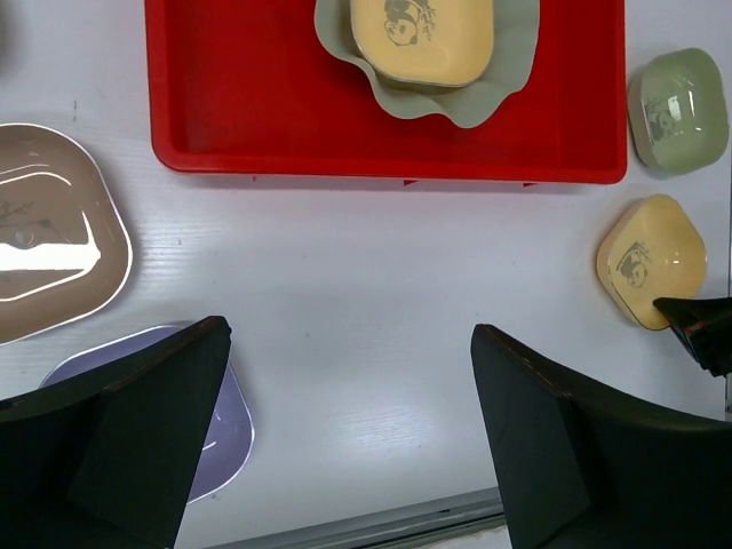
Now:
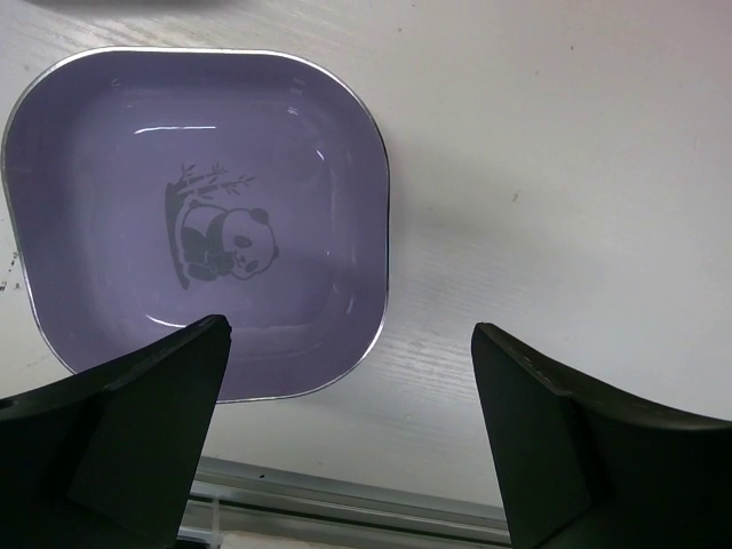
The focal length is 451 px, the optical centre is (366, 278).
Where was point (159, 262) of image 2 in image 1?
hidden
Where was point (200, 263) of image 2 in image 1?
hidden
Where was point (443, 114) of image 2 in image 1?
[251, 311]
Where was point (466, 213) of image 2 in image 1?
[283, 353]
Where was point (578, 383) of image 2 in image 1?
on the gripper
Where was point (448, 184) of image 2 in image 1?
[268, 343]
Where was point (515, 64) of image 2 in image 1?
[278, 275]
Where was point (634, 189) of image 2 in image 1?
[368, 307]
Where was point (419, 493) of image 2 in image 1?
[324, 522]
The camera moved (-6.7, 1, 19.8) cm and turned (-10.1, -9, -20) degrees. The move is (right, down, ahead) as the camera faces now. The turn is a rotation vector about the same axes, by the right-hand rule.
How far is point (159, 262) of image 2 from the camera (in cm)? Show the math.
In image 1: hidden, so can't triangulate
Estimated depth ≈ 21.1 cm
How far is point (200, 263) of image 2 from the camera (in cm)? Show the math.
In image 1: hidden, so can't triangulate
Estimated depth ≈ 21.4 cm
